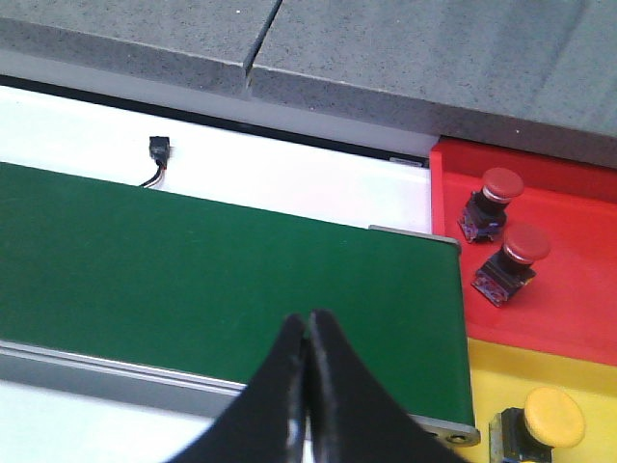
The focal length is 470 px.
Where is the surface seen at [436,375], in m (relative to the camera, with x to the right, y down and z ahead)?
(0.087, 0.103, 0.317)

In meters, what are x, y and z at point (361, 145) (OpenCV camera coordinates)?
(0.066, -0.089, 0.561)

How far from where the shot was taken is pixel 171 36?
50.8 centimetres

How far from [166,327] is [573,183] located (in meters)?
0.46

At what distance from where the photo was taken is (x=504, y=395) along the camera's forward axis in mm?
381

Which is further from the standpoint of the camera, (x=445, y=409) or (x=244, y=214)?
(x=244, y=214)

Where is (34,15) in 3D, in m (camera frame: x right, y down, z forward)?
(-0.287, -0.216, 0.506)

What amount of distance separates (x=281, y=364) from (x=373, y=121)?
1.490ft

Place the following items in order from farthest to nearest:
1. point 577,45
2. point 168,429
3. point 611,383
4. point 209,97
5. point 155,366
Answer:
1. point 577,45
2. point 209,97
3. point 611,383
4. point 168,429
5. point 155,366

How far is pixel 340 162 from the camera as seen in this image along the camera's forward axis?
548mm

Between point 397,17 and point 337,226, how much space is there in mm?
340

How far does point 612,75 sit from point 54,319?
62.3 cm

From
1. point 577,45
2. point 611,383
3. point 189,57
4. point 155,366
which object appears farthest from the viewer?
point 577,45

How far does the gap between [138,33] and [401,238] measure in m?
0.35

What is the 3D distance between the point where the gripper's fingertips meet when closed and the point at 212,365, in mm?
209

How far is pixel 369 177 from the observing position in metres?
0.54

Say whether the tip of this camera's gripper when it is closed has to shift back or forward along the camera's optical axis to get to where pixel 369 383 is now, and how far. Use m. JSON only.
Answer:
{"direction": "back", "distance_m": 0.035}

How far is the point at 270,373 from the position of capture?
0.08m

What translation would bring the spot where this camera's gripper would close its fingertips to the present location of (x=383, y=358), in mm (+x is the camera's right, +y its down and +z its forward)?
(50, 61, 206)

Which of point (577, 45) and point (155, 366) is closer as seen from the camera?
point (155, 366)

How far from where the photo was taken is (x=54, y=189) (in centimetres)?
38.5

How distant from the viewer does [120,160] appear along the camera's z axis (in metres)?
0.51

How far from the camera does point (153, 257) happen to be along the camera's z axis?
0.35 m

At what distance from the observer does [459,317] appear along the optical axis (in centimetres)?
35.0

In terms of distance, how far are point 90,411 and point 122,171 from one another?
250 millimetres

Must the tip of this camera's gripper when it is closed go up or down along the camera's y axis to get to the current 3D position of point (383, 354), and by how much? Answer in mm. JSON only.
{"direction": "down", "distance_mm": 59}

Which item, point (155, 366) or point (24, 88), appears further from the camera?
point (24, 88)
